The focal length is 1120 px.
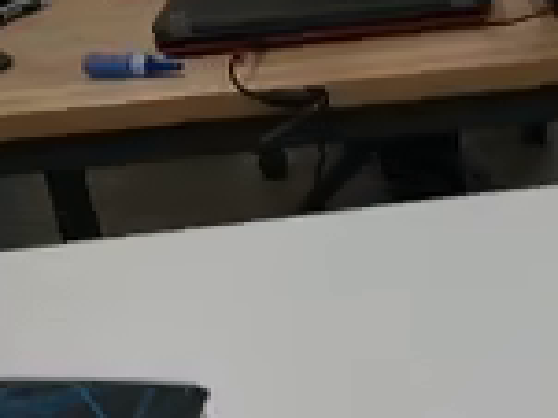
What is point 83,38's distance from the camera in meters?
1.326

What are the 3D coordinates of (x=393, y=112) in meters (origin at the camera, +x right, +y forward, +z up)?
(0.115, 1.136, 0.096)

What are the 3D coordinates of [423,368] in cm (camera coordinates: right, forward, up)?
(6.5, 49.7, -7.1)

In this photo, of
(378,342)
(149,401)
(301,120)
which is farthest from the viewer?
(301,120)

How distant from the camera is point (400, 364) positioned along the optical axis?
0.502 metres

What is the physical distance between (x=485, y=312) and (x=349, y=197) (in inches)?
74.34

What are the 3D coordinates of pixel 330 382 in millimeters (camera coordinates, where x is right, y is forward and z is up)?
(23, 498, -78)

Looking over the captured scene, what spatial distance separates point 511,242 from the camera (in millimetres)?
577

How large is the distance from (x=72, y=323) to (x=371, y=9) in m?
0.699

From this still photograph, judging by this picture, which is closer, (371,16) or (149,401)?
(149,401)

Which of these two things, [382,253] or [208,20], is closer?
[382,253]

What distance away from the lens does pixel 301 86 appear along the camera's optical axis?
1115mm

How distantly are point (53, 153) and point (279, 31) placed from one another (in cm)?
26.9

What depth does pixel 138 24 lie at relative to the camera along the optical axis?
52.88 inches

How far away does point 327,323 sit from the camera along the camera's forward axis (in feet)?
1.765

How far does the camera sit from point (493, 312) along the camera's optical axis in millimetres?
526

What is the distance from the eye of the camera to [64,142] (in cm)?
118.1

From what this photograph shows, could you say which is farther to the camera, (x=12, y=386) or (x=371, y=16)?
(x=371, y=16)

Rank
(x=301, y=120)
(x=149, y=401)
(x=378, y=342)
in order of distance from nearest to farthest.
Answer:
(x=149, y=401) → (x=378, y=342) → (x=301, y=120)

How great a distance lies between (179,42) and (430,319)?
2.459 ft

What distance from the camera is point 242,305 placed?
1.848ft

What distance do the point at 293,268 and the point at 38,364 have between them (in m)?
0.139

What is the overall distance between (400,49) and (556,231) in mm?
601
